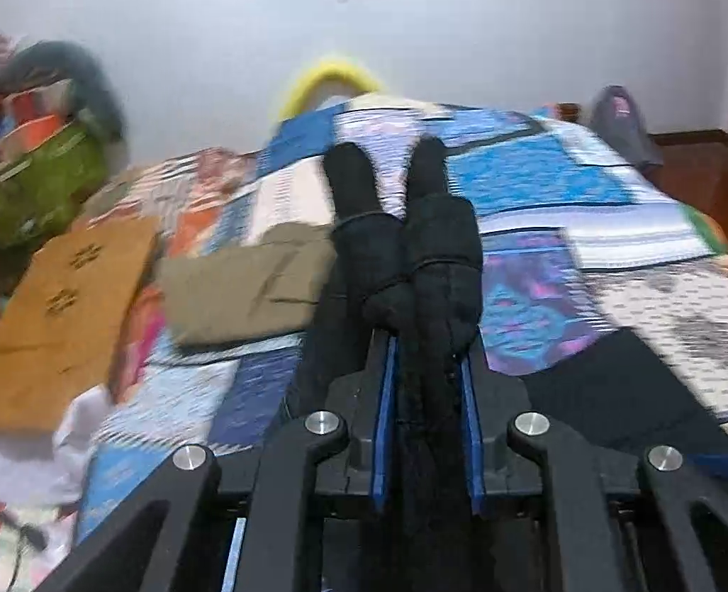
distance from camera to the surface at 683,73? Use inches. 59.6 inches
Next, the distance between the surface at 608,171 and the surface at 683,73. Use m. 1.731 meters
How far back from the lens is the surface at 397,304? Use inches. 4.6 inches
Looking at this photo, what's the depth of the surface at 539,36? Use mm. 1420 millimeters
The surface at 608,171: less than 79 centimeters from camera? Yes
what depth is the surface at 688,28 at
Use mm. 1352 millimeters
